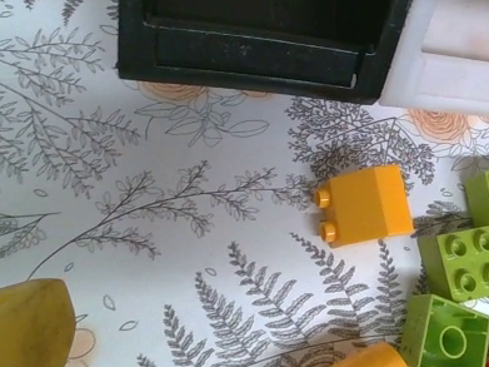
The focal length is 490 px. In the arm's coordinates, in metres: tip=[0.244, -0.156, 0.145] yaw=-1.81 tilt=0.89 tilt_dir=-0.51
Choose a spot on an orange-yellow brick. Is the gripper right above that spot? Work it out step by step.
Orange-yellow brick: at (363, 206)
Going straight down, the gripper lands at: (217, 313)
Error right in the image ~ 0.059 m
Error up in the image ~ 0.044 m
Image right, in the arm's axes = (cos(yaw), sin(yaw)) = (cos(-1.81), sin(-1.81)) = (-0.237, -0.972)
Image up, in the arm's axes = (-sin(yaw), cos(yaw)) = (0.972, -0.237)
Move = error right * image right + error up * image up = 0.059 * (-0.237, -0.972) + 0.044 * (0.972, -0.237) = (0.029, -0.068) m
New position = tip + move = (0.244, -0.156) + (0.029, -0.068) = (0.273, -0.224) m
Length of the move = sqrt(0.029**2 + (-0.068)**2) = 0.074 m
Lined up (within 0.02 m)? 0.074 >= 0.02, so no
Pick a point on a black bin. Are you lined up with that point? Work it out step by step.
Black bin: at (263, 54)
Going straight down, the gripper lands at: (217, 313)
Error right in the image ~ 0.008 m
Error up in the image ~ 0.105 m
Image right, in the arm's axes = (cos(yaw), sin(yaw)) = (cos(-1.81), sin(-1.81)) = (-0.237, -0.972)
Image up, in the arm's axes = (-sin(yaw), cos(yaw)) = (0.972, -0.237)
Move = error right * image right + error up * image up = 0.008 * (-0.237, -0.972) + 0.105 * (0.972, -0.237) = (0.100, -0.033) m
New position = tip + move = (0.244, -0.156) + (0.100, -0.033) = (0.344, -0.189) m
Length of the move = sqrt(0.100**2 + (-0.033)**2) = 0.105 m
Lined up (within 0.02 m)? 0.105 >= 0.02, so no
